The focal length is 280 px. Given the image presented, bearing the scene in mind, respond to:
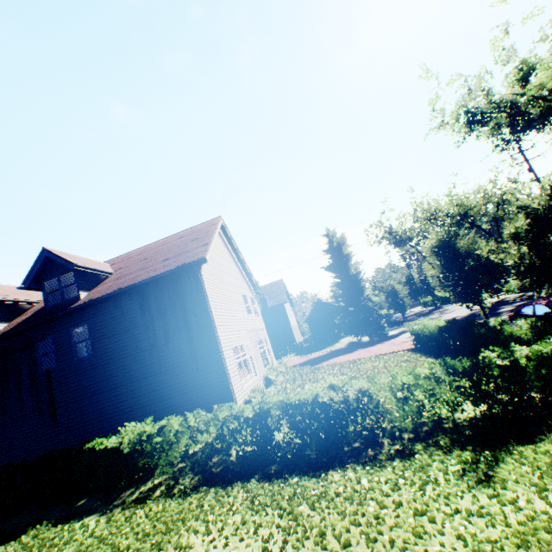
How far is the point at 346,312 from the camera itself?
105 feet

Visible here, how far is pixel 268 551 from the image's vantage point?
4.22 meters

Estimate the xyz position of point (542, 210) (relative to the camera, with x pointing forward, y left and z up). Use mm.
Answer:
(9227, -8895, 2177)

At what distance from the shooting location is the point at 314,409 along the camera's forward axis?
7238 mm

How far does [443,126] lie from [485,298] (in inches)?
738

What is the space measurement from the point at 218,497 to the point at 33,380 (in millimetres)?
12864

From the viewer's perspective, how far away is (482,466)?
5.06 m

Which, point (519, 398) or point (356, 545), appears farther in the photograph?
point (519, 398)

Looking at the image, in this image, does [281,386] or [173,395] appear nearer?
[173,395]

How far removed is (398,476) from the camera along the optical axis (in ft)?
17.6

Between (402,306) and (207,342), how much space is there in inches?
1120

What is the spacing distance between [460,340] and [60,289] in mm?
20155

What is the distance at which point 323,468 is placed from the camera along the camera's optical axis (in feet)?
20.7

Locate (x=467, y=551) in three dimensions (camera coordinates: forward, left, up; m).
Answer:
(3.45, -2.39, -3.44)

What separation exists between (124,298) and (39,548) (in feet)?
29.7

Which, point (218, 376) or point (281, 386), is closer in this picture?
point (218, 376)

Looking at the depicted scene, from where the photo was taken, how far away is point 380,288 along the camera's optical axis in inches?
1628

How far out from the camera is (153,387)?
40.4 ft

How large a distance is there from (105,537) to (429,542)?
6199mm

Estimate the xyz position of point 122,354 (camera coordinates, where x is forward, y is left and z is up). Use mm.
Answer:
(12828, 7156, -3628)

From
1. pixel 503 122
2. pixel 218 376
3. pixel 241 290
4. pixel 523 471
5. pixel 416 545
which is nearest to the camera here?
pixel 416 545

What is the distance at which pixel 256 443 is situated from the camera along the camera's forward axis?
7.36 metres

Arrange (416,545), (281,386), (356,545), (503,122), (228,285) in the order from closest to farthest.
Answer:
(416,545) < (356,545) < (281,386) < (228,285) < (503,122)
